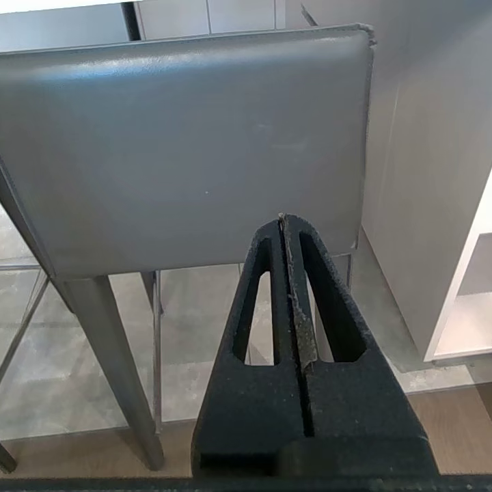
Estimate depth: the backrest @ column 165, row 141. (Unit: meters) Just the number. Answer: 0.415
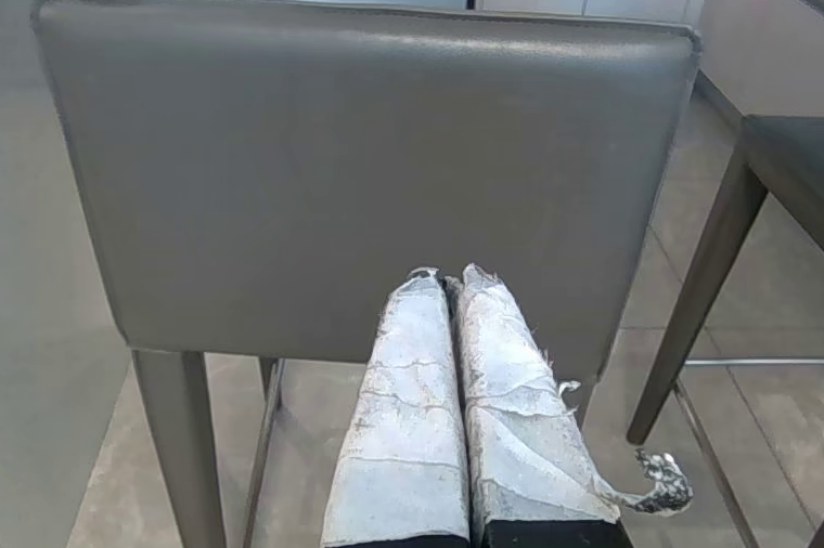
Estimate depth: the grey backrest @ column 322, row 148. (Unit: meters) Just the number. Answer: 0.405
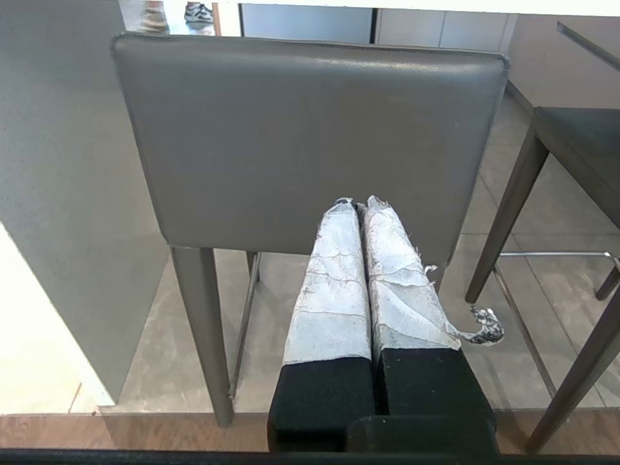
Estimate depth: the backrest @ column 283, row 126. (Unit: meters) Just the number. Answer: 0.405
